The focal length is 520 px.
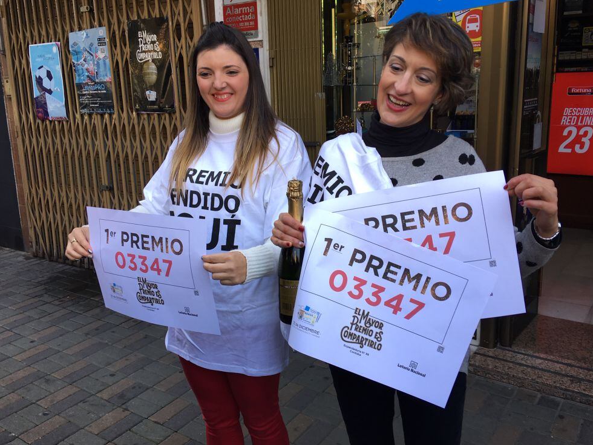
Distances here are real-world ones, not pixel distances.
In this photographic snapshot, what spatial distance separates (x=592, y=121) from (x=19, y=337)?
21.0ft

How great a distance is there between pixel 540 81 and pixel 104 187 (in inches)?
166

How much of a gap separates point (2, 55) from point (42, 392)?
432cm

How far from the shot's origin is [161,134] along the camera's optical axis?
4.88m

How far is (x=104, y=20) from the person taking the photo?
4.96 meters

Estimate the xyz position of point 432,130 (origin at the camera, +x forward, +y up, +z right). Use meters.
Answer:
(1.67, 0.30, 0.44)

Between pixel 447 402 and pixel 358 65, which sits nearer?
pixel 447 402

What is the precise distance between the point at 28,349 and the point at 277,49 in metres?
3.05

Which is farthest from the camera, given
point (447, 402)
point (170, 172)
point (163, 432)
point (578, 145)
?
point (578, 145)

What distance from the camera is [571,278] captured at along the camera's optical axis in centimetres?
489

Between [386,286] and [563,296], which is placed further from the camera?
[563,296]

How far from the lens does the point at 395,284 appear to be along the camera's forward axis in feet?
4.61

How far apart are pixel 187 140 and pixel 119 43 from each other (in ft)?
11.3

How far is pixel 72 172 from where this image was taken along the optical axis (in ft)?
18.8

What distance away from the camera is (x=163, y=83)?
15.4 ft

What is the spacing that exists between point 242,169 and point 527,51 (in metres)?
2.23

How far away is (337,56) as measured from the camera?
157 inches

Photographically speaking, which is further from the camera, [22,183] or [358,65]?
[22,183]

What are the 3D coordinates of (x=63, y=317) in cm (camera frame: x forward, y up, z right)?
(461, -84, -208)

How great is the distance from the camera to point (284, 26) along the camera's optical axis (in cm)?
398

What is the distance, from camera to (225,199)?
1.88 meters

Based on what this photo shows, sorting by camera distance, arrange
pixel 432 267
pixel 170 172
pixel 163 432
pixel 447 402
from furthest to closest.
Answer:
pixel 163 432, pixel 170 172, pixel 447 402, pixel 432 267

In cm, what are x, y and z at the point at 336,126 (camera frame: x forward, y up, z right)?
(411, 76, 32)
